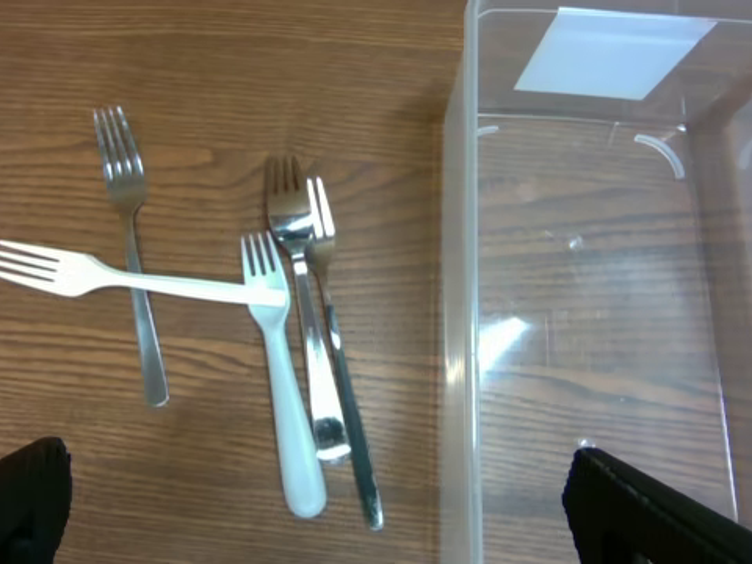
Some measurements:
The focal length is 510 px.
[request] To swap the places of the white plastic fork located at (57,271) and the metal fork located at (290,213), which way in the image must the white plastic fork located at (57,271) move, left or right?
[reply] right
[request] Is it true that the part of the container located at (630,132) is anywhere but the left half of the image?
[reply] yes
[request] Should a planner that only sees the right half of the picture be able to grasp the white plastic fork located at (57,271)?
[reply] no
